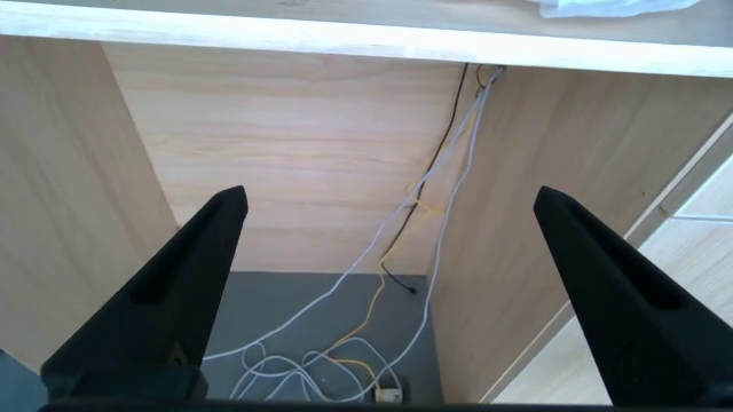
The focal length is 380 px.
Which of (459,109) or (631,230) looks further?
(459,109)

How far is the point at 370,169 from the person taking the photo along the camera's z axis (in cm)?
92.0

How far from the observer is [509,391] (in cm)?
66.4

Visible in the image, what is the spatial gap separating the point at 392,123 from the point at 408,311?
0.58 m

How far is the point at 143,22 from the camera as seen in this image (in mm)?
209

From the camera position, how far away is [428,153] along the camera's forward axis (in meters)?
0.89

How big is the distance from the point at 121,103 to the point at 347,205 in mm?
542

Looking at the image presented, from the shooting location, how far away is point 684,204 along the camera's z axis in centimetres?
32.5

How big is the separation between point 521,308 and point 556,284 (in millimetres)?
104

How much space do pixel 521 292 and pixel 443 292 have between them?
0.42m

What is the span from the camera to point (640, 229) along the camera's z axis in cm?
36.9

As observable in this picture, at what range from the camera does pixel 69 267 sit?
2.149 ft

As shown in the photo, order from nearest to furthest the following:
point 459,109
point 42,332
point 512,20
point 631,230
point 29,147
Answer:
point 512,20 < point 631,230 < point 29,147 < point 42,332 < point 459,109

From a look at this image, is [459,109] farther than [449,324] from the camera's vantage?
No

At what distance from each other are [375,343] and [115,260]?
67.0 centimetres

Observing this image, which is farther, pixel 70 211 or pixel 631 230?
pixel 70 211

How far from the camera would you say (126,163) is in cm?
78.8

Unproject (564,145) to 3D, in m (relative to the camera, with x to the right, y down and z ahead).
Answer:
(0.263, -0.094, 0.510)

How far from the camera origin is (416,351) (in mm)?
1063

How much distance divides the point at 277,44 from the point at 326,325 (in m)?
0.97

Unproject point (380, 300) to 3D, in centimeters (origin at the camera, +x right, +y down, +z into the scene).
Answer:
(3.9, 25.6, 115.0)

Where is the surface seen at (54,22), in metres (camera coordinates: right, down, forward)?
(-0.174, -0.108, 0.209)

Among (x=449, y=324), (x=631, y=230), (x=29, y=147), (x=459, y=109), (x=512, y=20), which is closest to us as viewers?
(x=512, y=20)
